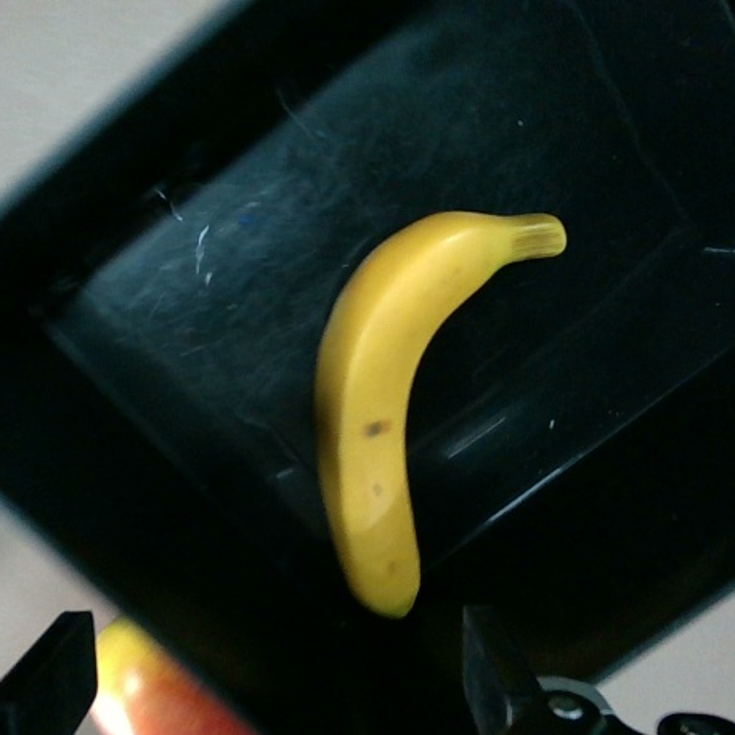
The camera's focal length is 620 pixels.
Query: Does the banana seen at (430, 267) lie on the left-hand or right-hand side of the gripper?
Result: To center on the banana seen at (430, 267), the arm must translate right.
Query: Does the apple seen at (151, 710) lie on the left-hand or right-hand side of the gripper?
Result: To center on the apple seen at (151, 710), the arm must translate left.
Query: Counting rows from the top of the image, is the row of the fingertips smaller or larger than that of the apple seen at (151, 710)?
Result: The row number is smaller for the fingertips.
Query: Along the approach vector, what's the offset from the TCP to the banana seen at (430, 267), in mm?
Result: The axial distance from the jaws to the banana seen at (430, 267) is 81 mm.
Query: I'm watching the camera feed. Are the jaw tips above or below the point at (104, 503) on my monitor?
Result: The jaw tips appear below the point at (104, 503) in the photo.
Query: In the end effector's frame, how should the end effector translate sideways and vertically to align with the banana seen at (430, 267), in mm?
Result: The alignment correction needed for the banana seen at (430, 267) in the gripper frame is 51 mm to the right and 101 mm up.
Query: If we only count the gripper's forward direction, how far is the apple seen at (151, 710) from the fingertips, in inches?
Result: Only counting the approach direction, the apple seen at (151, 710) is forward of the fingertip plane by 3.8 in.
